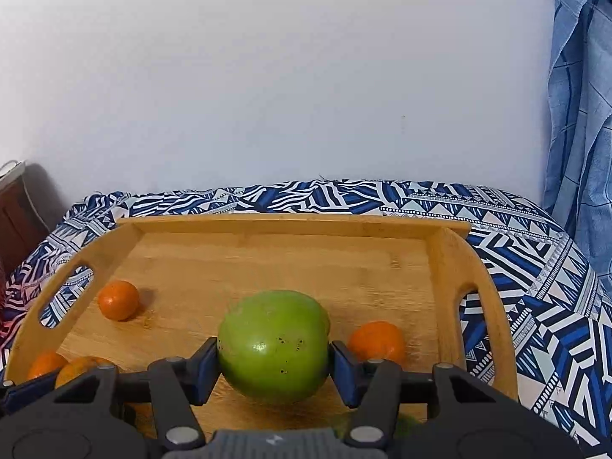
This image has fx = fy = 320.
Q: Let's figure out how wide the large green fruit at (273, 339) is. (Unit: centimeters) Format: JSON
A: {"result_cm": 4.5}
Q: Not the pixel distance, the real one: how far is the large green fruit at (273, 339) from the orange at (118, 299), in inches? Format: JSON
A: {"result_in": 6.6}
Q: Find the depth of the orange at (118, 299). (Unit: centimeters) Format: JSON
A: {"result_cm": 22.9}
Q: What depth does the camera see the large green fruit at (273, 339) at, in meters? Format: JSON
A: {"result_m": 0.116}
